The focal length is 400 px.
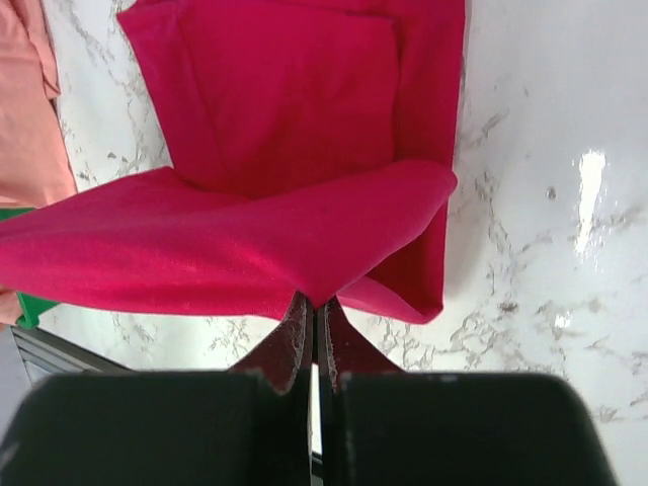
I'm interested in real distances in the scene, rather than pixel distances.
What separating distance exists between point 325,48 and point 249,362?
0.239 m

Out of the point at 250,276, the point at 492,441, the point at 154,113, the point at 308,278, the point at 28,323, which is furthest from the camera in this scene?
the point at 28,323

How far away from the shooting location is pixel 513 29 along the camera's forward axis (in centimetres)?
22.0

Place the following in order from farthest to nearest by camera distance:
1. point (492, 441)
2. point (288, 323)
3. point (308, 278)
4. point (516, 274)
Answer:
point (516, 274) → point (308, 278) → point (288, 323) → point (492, 441)

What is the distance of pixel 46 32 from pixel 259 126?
0.919 feet

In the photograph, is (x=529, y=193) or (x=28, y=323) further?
(x=28, y=323)

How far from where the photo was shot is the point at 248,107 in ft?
1.005

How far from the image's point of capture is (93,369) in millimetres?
619

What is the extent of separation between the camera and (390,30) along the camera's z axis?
24.0 centimetres

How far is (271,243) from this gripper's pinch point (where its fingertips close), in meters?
0.030

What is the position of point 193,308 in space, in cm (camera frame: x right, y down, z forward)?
(-6.5, 3.3, 20.1)

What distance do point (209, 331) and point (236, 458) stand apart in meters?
0.440

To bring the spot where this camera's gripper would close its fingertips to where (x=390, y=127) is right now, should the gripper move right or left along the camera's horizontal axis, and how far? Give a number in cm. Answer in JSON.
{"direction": "right", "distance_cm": 4.7}

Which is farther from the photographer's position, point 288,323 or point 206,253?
point 206,253

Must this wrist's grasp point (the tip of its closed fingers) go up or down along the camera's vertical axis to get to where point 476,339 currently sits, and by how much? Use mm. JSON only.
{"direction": "down", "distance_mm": 51}

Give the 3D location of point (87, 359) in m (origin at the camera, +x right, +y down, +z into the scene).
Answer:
(-0.371, 0.183, 0.619)

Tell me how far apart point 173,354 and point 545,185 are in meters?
0.450

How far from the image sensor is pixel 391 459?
0.030 m

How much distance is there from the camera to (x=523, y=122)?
0.763 ft

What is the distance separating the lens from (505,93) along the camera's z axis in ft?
0.761

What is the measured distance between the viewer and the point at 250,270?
17.0cm

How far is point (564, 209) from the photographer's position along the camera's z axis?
0.238m

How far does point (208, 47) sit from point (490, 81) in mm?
209

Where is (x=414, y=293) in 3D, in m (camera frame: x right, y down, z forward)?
(0.066, 0.035, 0.282)

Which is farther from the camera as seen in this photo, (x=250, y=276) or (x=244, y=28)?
(x=244, y=28)

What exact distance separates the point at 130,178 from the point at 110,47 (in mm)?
146

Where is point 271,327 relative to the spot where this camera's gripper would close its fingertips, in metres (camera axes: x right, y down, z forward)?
(-0.048, 0.063, 0.246)
